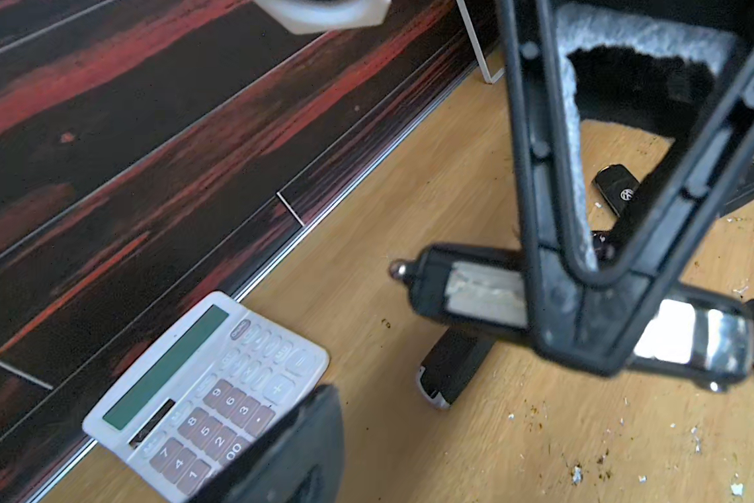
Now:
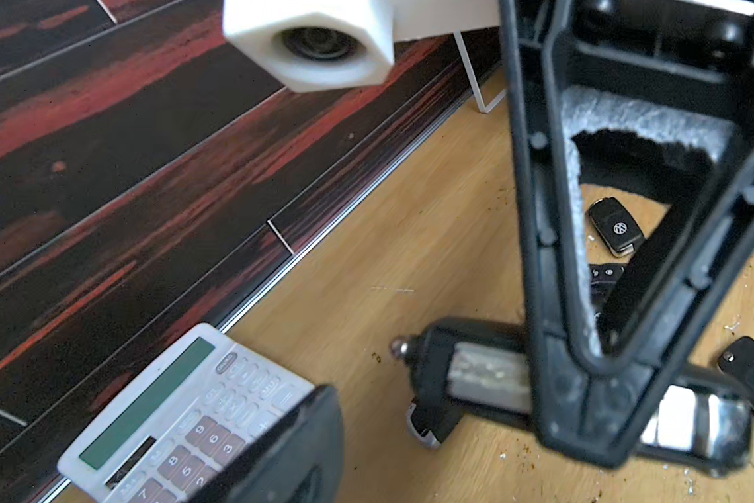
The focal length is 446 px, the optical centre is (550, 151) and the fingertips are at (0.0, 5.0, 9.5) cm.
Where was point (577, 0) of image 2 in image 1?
out of view
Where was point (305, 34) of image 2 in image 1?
out of view
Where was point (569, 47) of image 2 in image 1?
out of view
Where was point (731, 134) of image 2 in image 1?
[732, 46]
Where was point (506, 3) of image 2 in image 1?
out of view
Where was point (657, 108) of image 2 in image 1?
[655, 22]
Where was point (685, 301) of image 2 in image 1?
[683, 212]
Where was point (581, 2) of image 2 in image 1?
out of view
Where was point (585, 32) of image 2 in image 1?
out of view
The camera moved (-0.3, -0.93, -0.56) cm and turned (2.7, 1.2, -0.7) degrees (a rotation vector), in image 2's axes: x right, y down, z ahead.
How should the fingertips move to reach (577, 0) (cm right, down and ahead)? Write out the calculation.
In image 1: out of view, so can't triangulate
Depth by eye ≈ 7.7 cm
Right of the camera = (x − centre x) × depth ÷ focal length = (577 − 550) × 7.7 ÷ 446 = 0.5 cm
Down from the camera = (y − centre y) × depth ÷ focal length = (0 − 151) × 7.7 ÷ 446 = -2.6 cm
Offset = (right, down, depth) − fingertips = (0.5, -2.6, 7.7) − (0.0, 5.0, 9.5) = (0.5, -7.6, -1.8) cm
If I closed now, would that point be between the fingertips? no
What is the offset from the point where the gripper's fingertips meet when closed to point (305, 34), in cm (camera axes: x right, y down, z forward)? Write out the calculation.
In image 1: out of view, so can't triangulate
Depth by eye ≈ 10.9 cm
Right of the camera ≈ -6.0 cm
Down from the camera ≈ -2.7 cm
Offset = (right, down, depth) − fingertips = (-6.0, -2.7, 10.9) − (0.0, 5.0, 9.5) = (-6.0, -7.7, 1.4) cm
If I closed now, would that point be between the fingertips? no
